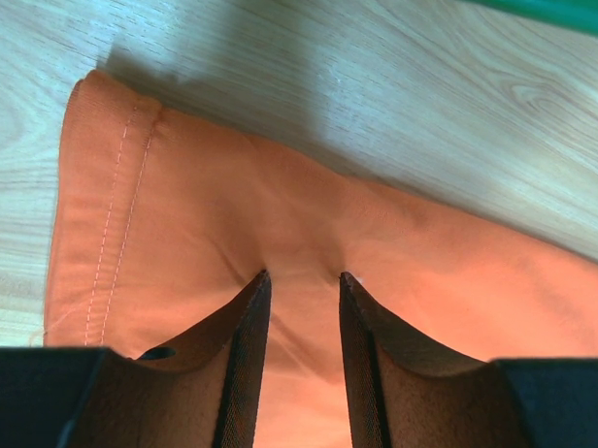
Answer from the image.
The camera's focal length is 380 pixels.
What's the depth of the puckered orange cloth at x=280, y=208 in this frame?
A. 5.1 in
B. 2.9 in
A

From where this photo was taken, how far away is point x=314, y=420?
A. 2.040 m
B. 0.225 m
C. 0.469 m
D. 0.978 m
B

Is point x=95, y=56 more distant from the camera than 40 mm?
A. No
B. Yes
B

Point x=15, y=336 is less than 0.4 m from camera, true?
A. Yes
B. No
A

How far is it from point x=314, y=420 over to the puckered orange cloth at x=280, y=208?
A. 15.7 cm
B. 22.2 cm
A

